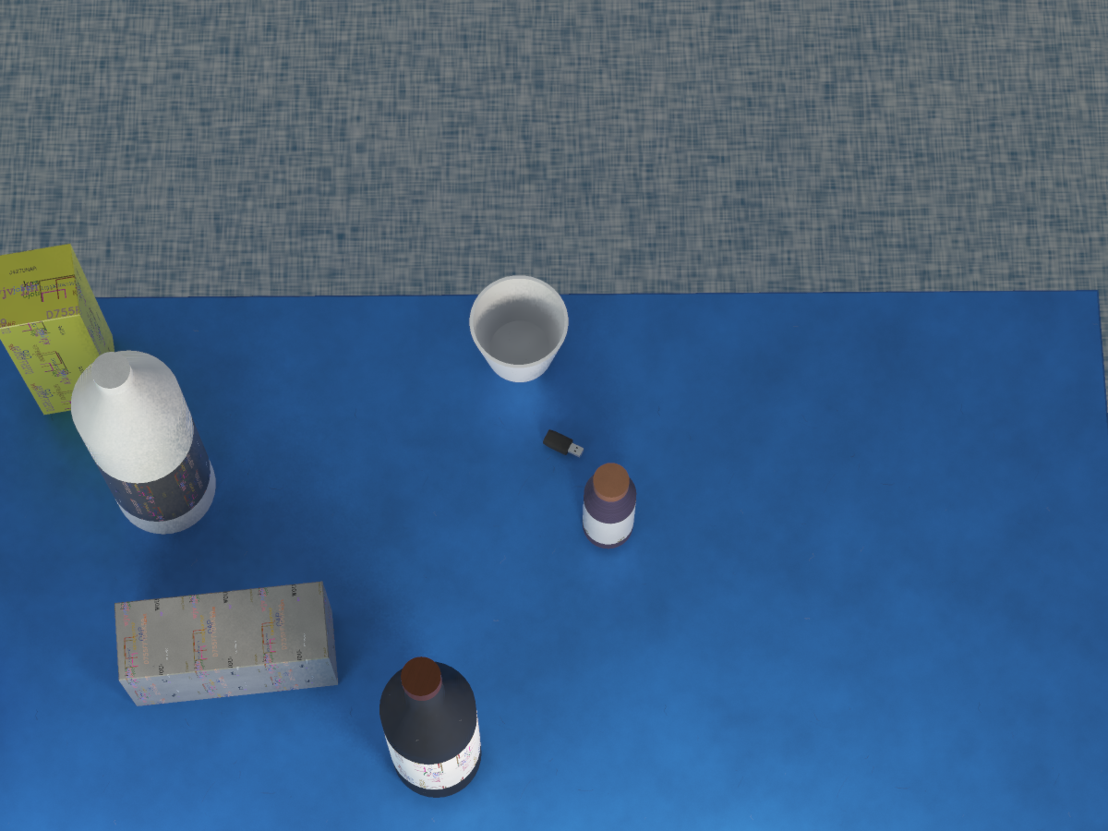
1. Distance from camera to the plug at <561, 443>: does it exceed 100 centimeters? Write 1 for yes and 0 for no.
1
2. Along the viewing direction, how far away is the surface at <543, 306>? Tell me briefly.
That's 236 centimeters.
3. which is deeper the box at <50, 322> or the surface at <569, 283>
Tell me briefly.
The surface at <569, 283> is further.
